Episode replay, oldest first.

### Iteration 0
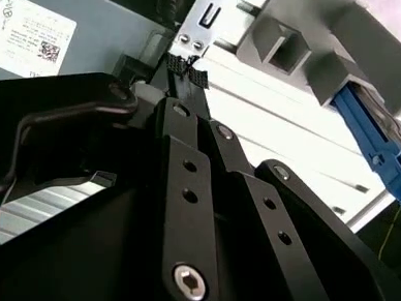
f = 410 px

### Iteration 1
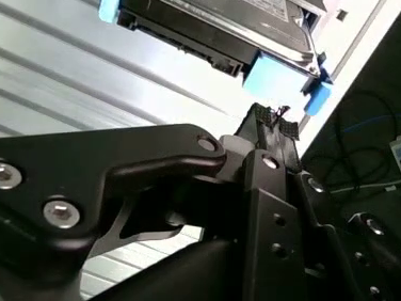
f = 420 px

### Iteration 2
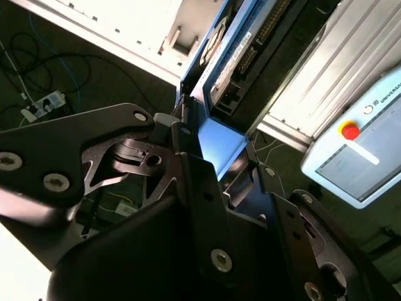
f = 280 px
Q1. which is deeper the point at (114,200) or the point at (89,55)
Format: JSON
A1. {"result": "point at (114,200)"}

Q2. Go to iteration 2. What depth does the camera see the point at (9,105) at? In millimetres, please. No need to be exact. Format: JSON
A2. {"result_mm": 1313}

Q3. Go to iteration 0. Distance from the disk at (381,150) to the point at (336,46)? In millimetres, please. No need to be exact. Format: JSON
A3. {"result_mm": 121}

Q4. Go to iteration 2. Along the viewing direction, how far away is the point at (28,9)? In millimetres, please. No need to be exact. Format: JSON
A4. {"result_mm": 427}

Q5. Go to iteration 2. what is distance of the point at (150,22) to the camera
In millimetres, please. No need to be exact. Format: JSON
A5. {"result_mm": 452}

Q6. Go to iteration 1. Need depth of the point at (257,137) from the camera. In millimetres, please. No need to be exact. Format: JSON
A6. {"result_mm": 147}

